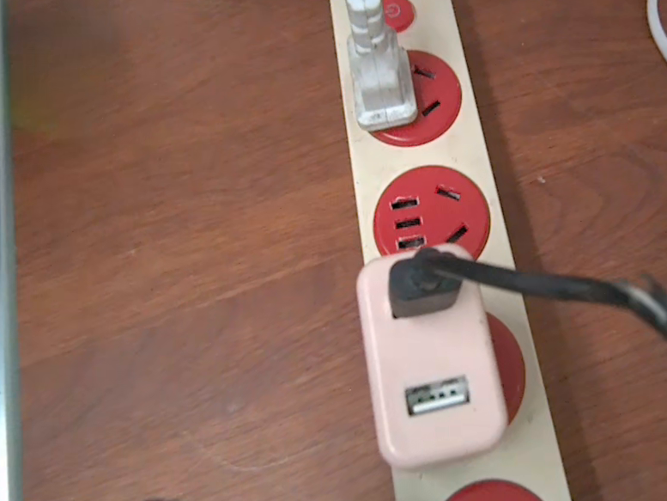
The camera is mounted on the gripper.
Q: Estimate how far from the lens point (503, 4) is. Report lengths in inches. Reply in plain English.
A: From the viewpoint of this photo, point (503, 4) is 8.9 inches away.
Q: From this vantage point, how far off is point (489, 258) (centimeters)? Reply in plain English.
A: Relative to the camera, point (489, 258) sits at a depth of 17.1 centimeters.
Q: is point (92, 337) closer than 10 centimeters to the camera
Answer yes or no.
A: no
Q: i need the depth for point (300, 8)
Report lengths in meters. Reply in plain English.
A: The range from the camera to point (300, 8) is 0.248 meters.
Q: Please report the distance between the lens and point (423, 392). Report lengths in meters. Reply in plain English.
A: The camera is separated from point (423, 392) by 0.133 meters.
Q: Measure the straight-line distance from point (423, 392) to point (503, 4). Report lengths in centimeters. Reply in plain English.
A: The distance separating point (423, 392) and point (503, 4) is roughly 16.5 centimeters.
